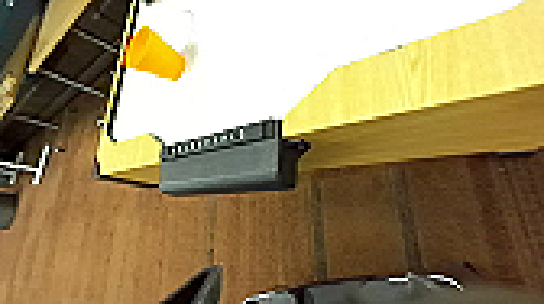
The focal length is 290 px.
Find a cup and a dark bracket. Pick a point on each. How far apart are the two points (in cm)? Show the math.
Cup: at (157, 53), depth ≈ 46.1 cm
Dark bracket: at (221, 156), depth ≈ 34.7 cm
Difference in the image plane ≈ 20.2 cm
Depth difference = 46.1 - 34.7 = 11.4 cm
Straight-line distance = sqrt(difference in the image plane^2 + depth difference^2) = sqrt(20.2^2 + 11.4^2) = 23.2 cm
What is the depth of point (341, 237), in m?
1.03
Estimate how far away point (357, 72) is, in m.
0.25
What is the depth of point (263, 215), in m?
1.28
